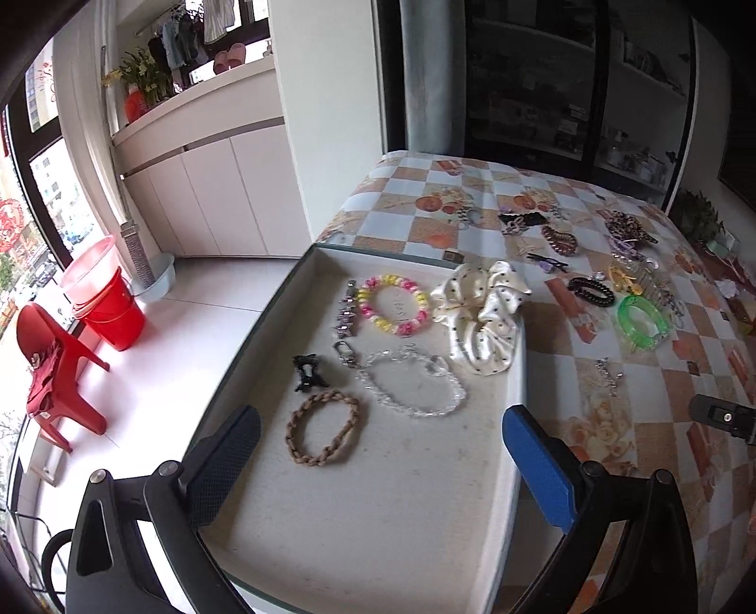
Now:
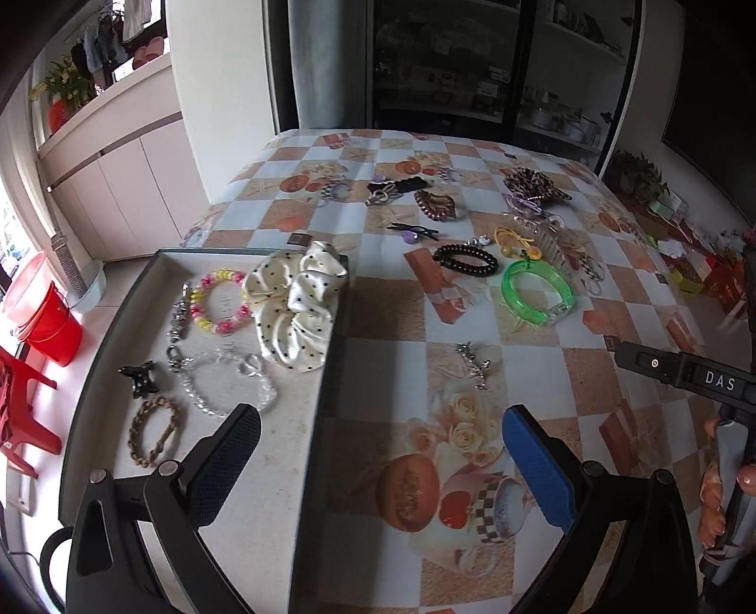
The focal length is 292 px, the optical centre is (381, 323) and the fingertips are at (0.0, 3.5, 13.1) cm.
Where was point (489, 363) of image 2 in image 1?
[620, 376]
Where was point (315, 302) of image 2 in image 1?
[506, 314]
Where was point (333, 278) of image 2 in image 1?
[524, 295]
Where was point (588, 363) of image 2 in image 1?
[678, 382]
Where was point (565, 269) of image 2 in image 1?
[659, 305]
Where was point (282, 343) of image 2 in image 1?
[474, 347]
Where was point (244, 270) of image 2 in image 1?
[413, 278]
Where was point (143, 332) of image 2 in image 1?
[296, 325]
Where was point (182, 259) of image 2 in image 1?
[341, 258]
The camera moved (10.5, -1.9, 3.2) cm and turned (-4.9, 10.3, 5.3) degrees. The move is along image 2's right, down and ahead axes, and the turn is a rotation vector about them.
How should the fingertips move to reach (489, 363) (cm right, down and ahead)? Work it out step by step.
Match in image 1: (620, 376)
Lens distortion: too large to triangulate
Estimated depth ~ 22.1 cm
Right of the camera ~ 8.6 cm
Down from the camera ~ 3.2 cm
Offset = (right, down, depth) - fingertips = (8.6, 3.2, 22.1) - (0.0, 3.5, 13.1) = (8.6, -0.3, 9.0) cm
If I closed now, would that point be between the fingertips? no
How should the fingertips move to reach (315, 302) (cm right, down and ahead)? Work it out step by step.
Match in image 1: (506, 314)
Lens distortion: too large to triangulate
Estimated depth ~ 19.9 cm
Right of the camera = (x - centre x) * depth / focal length = (315 - 381) * 19.9 / 292 = -4.5 cm
Down from the camera = (y - centre y) * depth / focal length = (302 - 323) * 19.9 / 292 = -1.4 cm
Offset = (right, down, depth) - fingertips = (-4.5, -1.4, 19.9) - (0.0, 3.5, 13.1) = (-4.5, -4.9, 6.8) cm
If I closed now, would that point be between the fingertips? no
